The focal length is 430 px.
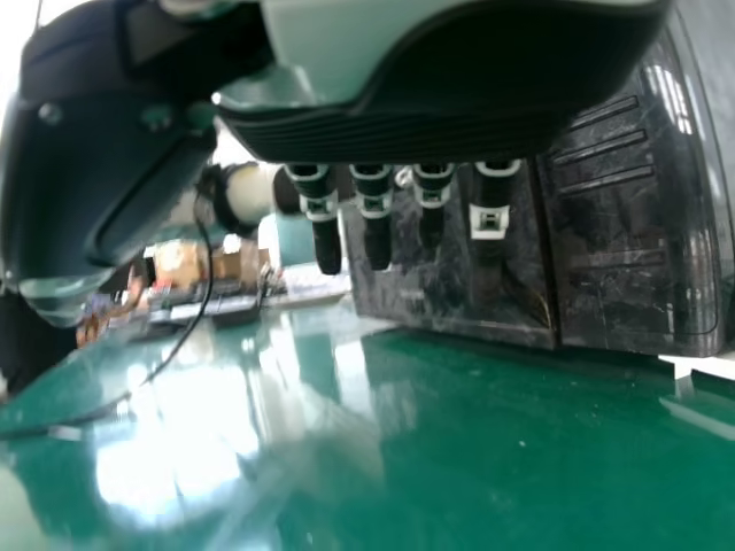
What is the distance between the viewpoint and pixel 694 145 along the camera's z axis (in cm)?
12.8
